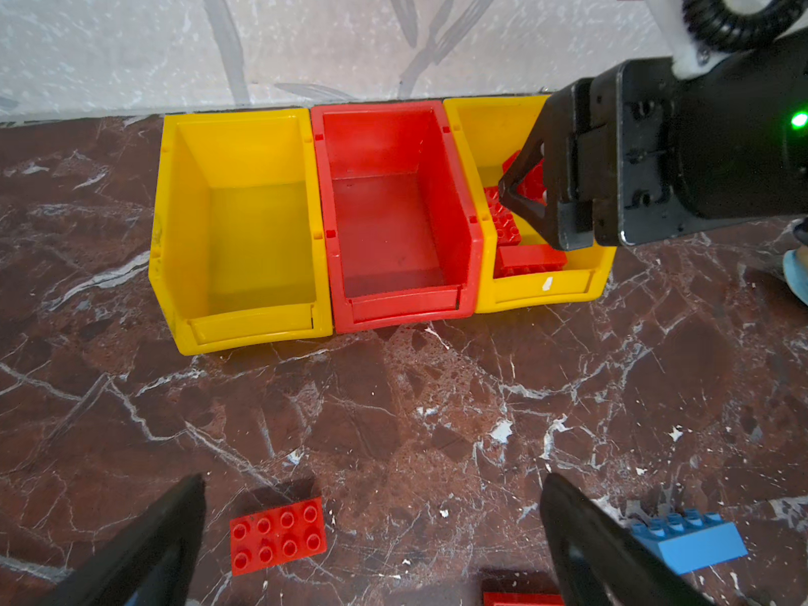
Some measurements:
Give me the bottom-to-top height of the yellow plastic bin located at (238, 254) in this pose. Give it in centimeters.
Roughly 7.9 centimetres
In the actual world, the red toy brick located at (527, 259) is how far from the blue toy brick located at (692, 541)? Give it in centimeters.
Roughly 22.4 centimetres
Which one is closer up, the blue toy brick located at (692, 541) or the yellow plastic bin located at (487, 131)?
The blue toy brick
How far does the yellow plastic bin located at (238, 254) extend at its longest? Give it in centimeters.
Roughly 18.2 centimetres
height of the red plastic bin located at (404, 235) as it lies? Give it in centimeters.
Roughly 8.0 centimetres
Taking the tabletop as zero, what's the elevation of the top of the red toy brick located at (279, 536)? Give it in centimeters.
Roughly 2.3 centimetres
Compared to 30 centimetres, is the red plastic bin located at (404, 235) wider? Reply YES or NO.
NO
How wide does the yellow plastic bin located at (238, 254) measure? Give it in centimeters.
Roughly 12.1 centimetres
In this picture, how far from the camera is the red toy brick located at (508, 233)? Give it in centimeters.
Roughly 33.0 centimetres
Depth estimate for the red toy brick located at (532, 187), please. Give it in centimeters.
Roughly 21.8 centimetres
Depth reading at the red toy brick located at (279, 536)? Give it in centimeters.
Roughly 23.6 centimetres
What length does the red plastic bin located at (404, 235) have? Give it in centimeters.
Roughly 18.2 centimetres
